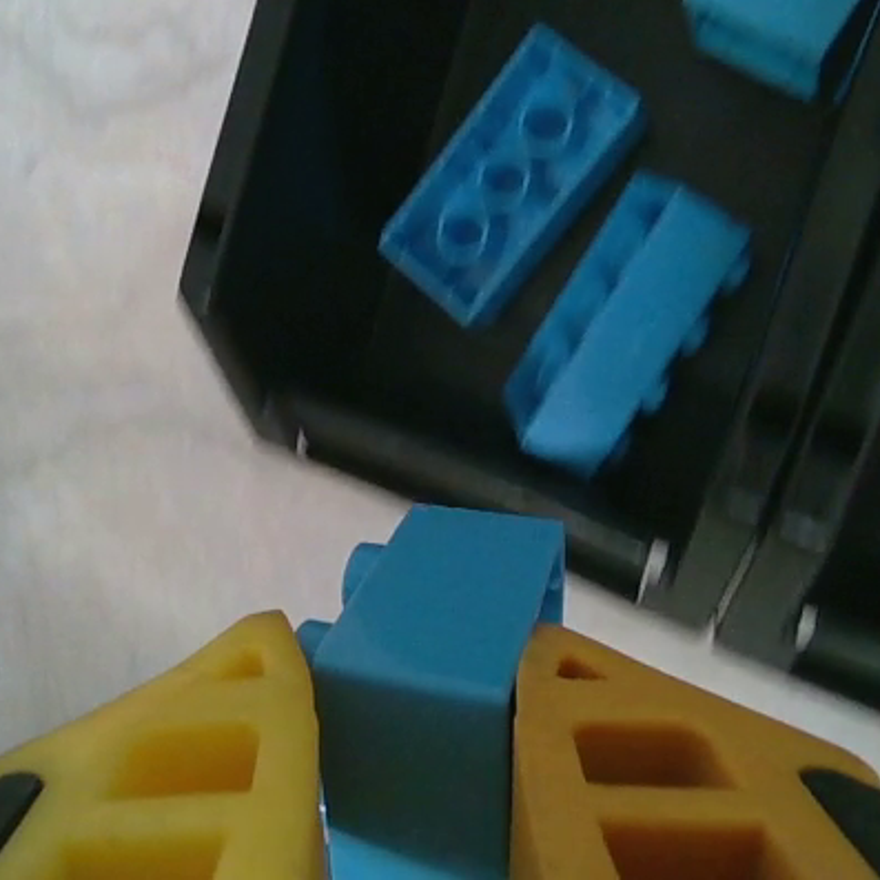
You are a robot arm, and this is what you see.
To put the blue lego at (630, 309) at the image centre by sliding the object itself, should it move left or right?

left

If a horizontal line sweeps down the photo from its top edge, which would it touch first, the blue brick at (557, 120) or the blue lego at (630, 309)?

the blue brick

